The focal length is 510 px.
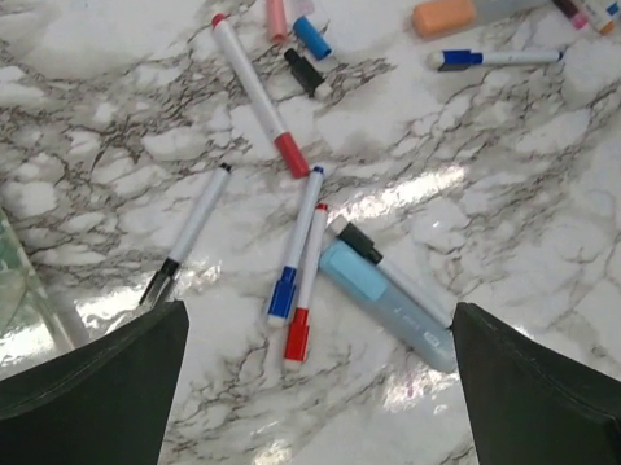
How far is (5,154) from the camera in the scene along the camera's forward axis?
12.81 inches

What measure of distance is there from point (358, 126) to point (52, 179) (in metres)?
0.203

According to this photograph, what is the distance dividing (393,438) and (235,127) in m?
0.235

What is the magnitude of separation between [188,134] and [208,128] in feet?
0.043

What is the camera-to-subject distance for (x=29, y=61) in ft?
1.103

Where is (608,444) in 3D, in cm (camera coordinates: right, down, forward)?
(3.8, 2.7, 6.1)

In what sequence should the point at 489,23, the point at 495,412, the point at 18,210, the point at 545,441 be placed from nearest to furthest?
the point at 545,441 < the point at 495,412 < the point at 18,210 < the point at 489,23

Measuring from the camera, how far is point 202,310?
12.92 inches

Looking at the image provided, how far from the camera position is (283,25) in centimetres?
35.6

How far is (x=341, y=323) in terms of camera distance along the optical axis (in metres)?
0.340

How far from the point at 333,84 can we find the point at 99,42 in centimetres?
15.8

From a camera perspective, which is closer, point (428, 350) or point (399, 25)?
point (428, 350)

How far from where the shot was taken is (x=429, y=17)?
1.197ft

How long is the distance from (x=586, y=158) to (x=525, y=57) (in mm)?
92

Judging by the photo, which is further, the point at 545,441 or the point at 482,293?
the point at 482,293

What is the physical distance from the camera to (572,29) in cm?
40.4

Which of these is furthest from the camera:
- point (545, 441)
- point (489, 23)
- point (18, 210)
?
point (489, 23)

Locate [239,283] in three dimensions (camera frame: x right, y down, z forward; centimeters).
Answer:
(-4.6, 3.3, 33.4)

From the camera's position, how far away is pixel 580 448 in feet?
0.227

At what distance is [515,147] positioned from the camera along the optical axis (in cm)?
38.0

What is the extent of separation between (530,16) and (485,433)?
38.4 centimetres

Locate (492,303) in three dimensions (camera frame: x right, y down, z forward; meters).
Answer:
(0.132, 0.052, 0.358)

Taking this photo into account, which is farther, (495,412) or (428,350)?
(428,350)
